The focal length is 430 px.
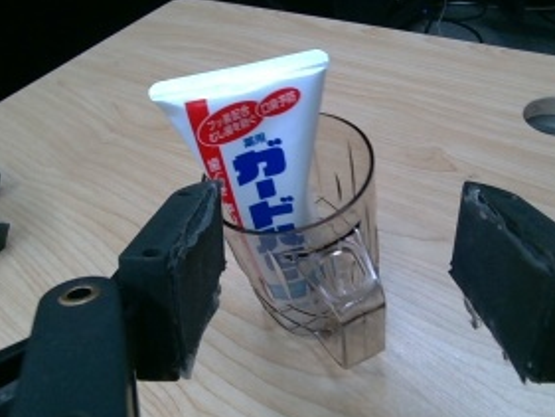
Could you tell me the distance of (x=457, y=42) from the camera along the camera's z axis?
409 mm

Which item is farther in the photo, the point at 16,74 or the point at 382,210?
the point at 16,74

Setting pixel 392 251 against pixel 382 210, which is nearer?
pixel 392 251

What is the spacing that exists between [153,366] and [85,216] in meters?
0.307

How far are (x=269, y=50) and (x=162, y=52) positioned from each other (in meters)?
0.141

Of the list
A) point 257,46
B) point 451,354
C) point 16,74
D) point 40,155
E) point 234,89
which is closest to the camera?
point 234,89

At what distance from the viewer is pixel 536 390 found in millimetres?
197

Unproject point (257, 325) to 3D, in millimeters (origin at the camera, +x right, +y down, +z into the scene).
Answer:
(-11, 68, 254)

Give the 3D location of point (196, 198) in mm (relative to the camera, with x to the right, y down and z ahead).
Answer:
(-17, -2, 94)

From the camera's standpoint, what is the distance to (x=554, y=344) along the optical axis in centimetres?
7.1

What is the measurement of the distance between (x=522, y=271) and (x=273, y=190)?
101 millimetres

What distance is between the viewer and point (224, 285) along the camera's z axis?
27.8 centimetres

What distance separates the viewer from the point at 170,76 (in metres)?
0.480

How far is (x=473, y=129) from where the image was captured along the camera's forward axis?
32.3 centimetres

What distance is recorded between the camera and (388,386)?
0.215 meters

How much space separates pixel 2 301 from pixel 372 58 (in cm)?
37.4

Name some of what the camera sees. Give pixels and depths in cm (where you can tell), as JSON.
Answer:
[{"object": "tube", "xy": [257, 149], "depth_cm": 15.5}, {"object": "mug", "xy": [336, 206]}]

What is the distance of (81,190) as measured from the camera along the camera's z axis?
377mm
